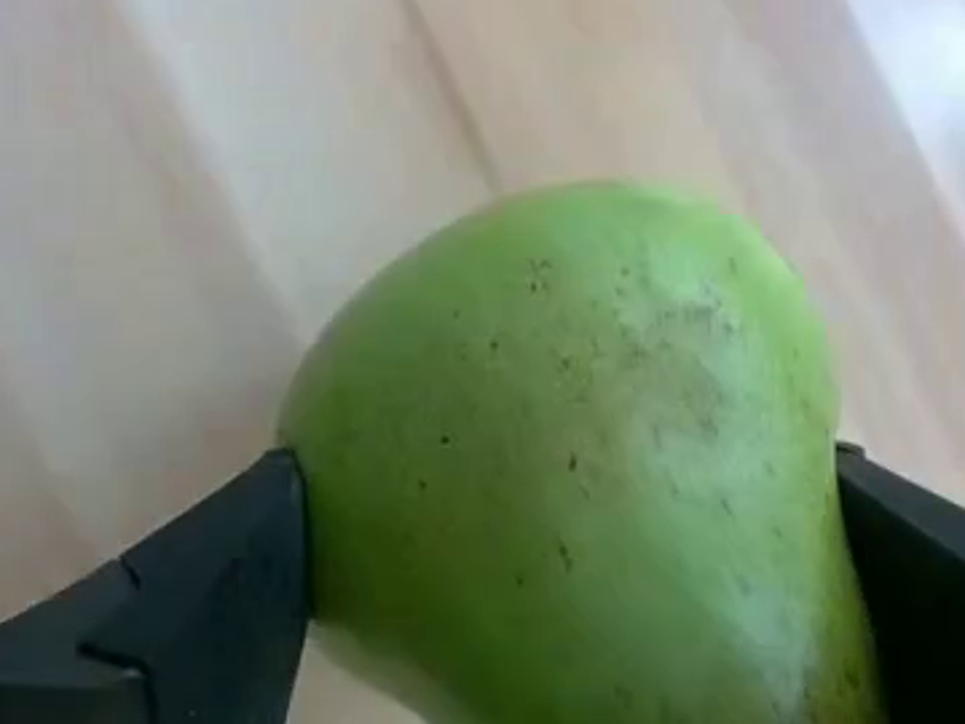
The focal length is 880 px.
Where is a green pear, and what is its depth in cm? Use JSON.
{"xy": [561, 419], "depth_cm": 8.1}
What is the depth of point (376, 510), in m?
0.087
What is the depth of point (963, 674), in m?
0.077
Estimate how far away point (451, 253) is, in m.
0.092
